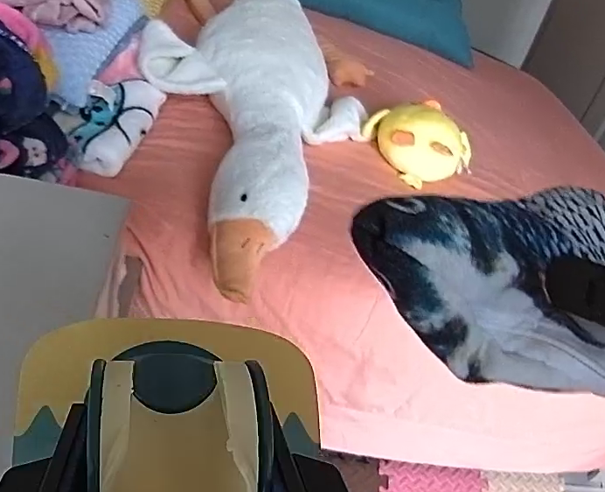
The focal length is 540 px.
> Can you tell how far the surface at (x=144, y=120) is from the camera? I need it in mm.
827 millimeters from the camera.
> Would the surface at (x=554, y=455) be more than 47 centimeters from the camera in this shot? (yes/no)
Yes.
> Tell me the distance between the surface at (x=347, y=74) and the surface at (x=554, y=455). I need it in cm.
Estimated: 102.7 centimeters.
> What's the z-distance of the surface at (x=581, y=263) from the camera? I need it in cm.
Looks like 16.8 centimeters.
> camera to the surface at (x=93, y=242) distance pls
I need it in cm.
Roughly 30.2 centimeters from the viewpoint.
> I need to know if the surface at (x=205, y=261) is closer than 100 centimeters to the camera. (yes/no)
Yes.
